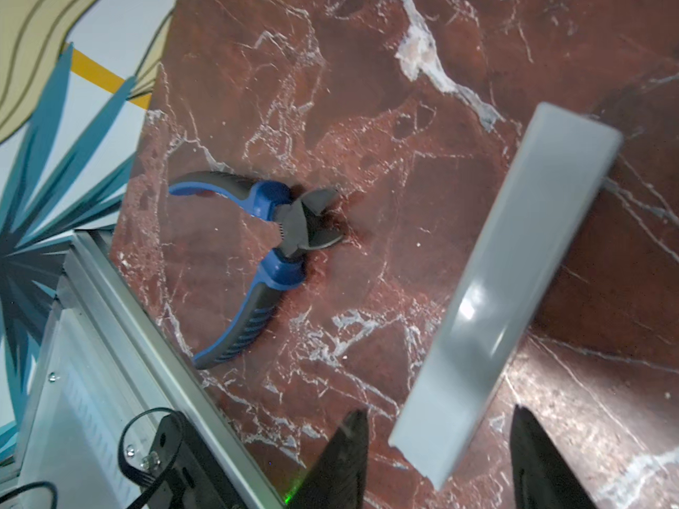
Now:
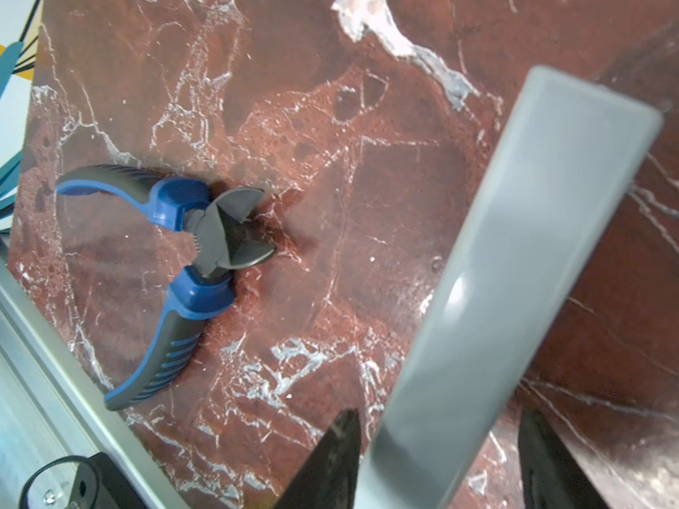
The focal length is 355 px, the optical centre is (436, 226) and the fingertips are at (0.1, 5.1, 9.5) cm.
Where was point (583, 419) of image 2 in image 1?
[581, 367]
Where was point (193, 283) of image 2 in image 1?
[278, 260]
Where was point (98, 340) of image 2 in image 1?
[183, 315]
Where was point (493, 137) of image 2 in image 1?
[513, 152]
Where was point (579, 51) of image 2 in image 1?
[578, 91]
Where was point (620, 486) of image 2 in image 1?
[609, 420]
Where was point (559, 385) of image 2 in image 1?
[562, 341]
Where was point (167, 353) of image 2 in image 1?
[250, 319]
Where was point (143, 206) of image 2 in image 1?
[242, 201]
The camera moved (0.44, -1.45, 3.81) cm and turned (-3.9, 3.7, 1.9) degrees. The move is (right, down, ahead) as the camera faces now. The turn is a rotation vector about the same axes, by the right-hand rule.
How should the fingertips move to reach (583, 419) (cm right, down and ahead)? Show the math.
Same point in image 1: (581, 367)
Lens distortion: small
With the camera's turn undone = (581, 367) rotated by (3.9, -3.7, -1.9) degrees = (556, 333)
Shift in y = 333 - 419 = -86 px
Pixels from centre = 333 - 226 = 107 px
Depth = (focal length × move down - pixels from centre × move ahead) / shift = (355 × (-1.45) - 107 × 3.81) / (-86) = (-514.75 - 407.67) / (-86) = -922.42 / (-86) = 10.7 cm
Right of the camera ≈ 4.4 cm
Down from the camera ≈ 5.4 cm
From the fingertips = (right, down, depth) - fingertips = (4.4, 5.4, 10.7) - (0.1, 5.1, 9.5) = (4.3, 0.3, 1.2) cm
Is that point where the fingertips would close? maybe
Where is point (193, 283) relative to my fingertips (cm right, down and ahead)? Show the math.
Same point in image 1: (278, 260)
Lens distortion: small
With the camera's turn undone = (278, 260) rotated by (3.9, -3.7, -1.9) degrees = (251, 242)
Shift in x = 251 - 193 = 58 px
Pixels from centre = 251 - 436 = -185 px
Depth = (focal length × move right - pixels from centre × move ahead) / shift = (355 × 0.44 - (-185) × 3.81) / 58 = (156.2 - (-704.85)) / 58 = 861.05 / 58 = 14.8 cm
Right of the camera ≈ -10.2 cm
Down from the camera ≈ 2.2 cm
From the fingertips = (right, down, depth) - fingertips = (-10.2, 2.2, 14.8) - (0.1, 5.1, 9.5) = (-10.3, -2.9, 5.3) cm
Is that point where the fingertips would close? no
